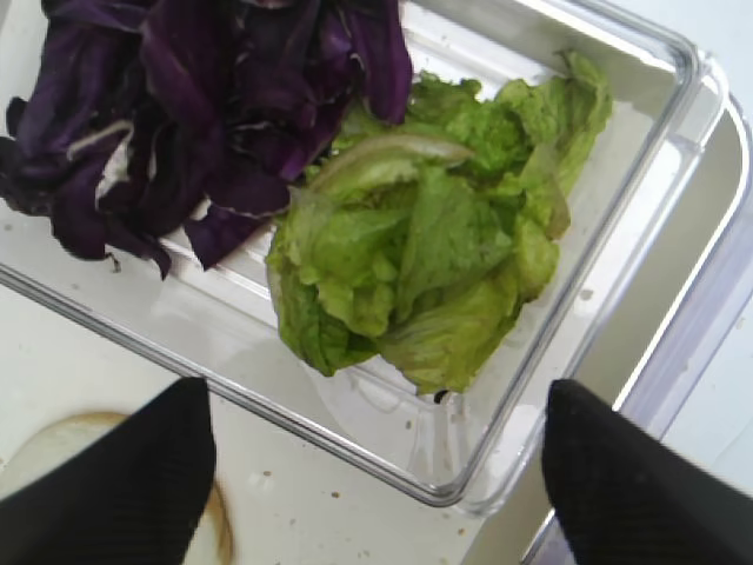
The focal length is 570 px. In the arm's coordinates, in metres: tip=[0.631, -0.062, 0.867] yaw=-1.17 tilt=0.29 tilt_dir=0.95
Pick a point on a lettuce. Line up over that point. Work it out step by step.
Lettuce: pixel (425, 260)
Where the gripper would land: (409, 338)
Error right in the picture ≈ 0.005 m
Error up in the picture ≈ 0.028 m
Picture right, in the arm's axes = (cos(yaw), sin(yaw)) = (cos(-1.17), sin(-1.17)) = (0.390, -0.921)
Picture up, in the arm's axes = (-sin(yaw), cos(yaw)) = (0.921, 0.390)
Move = error right * picture right + error up * picture up = 0.005 * (0.390, -0.921) + 0.028 * (0.921, 0.390) = (0.028, 0.006) m
Target = tip + move = (0.631, -0.062) + (0.028, 0.006) = (0.659, -0.056) m
Length of the move = sqrt(0.028^2 + 0.006^2) = 0.029 m
Lined up already (within 0.02 m)? 0.029 >= 0.02, so no
